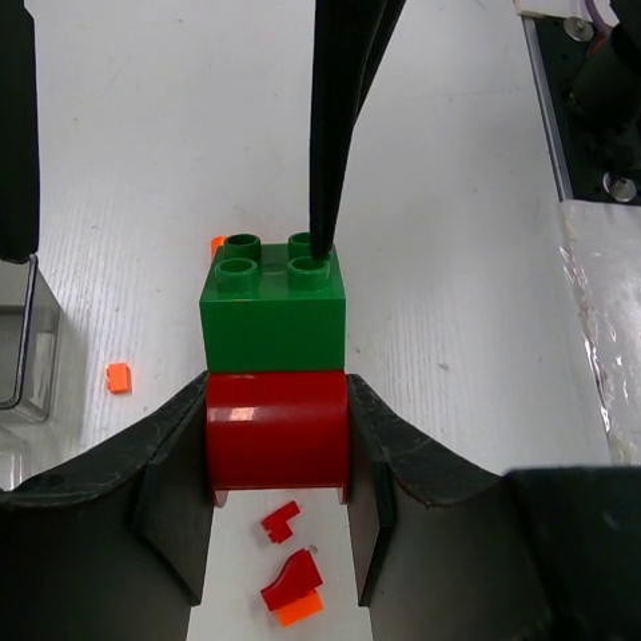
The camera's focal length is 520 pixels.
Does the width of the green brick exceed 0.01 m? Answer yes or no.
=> Yes
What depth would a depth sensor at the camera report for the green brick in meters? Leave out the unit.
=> 0.11
